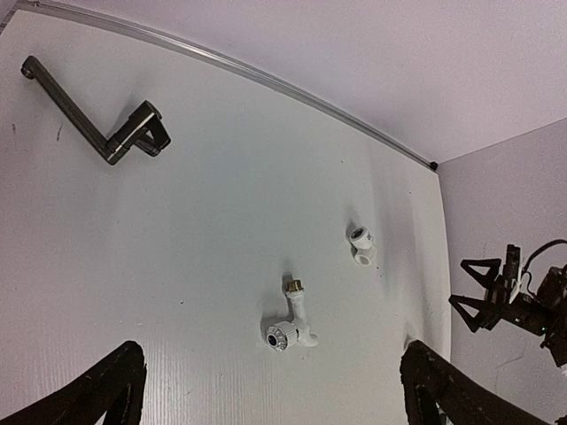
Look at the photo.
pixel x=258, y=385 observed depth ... 37.3 centimeters
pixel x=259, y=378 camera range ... 37.7 centimeters
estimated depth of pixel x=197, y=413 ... 31.4 centimeters
